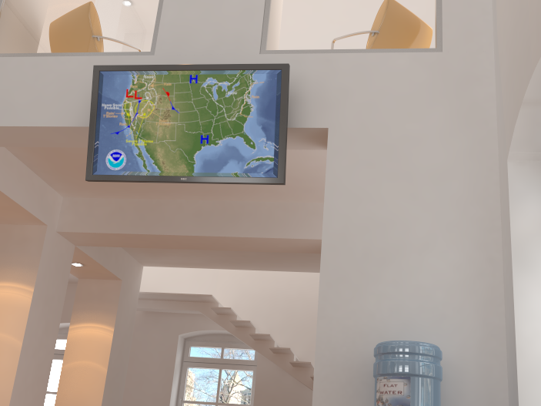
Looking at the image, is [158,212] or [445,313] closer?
[445,313]

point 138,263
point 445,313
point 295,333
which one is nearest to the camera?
point 445,313

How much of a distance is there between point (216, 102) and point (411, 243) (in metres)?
1.61

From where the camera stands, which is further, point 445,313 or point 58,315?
point 58,315

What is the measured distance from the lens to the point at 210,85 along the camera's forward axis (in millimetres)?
4668

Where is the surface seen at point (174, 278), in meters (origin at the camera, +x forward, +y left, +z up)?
(11.28, 1.58, -1.24)

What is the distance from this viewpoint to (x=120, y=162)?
4717 mm

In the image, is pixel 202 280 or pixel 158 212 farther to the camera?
pixel 202 280

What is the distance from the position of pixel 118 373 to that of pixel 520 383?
22.2 ft

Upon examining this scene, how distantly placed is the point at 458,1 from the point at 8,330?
5.23 meters

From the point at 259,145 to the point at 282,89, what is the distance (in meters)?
0.40

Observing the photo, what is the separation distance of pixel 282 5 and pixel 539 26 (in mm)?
2327

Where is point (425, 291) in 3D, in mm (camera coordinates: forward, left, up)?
(4159, -952, -542)

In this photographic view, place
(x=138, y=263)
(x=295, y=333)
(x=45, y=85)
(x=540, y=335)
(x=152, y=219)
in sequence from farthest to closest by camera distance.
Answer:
(x=295, y=333)
(x=138, y=263)
(x=152, y=219)
(x=45, y=85)
(x=540, y=335)

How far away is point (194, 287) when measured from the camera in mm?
11159

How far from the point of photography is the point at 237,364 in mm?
10945

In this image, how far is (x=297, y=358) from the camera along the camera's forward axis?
33.5 ft

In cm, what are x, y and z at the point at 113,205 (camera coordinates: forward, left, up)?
(748, 171, -3)

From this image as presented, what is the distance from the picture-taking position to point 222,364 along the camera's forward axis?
10987mm

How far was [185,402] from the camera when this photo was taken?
10.8m

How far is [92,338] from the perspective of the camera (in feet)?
29.8

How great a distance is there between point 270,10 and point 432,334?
8.73 feet

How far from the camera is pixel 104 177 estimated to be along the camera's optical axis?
15.5ft
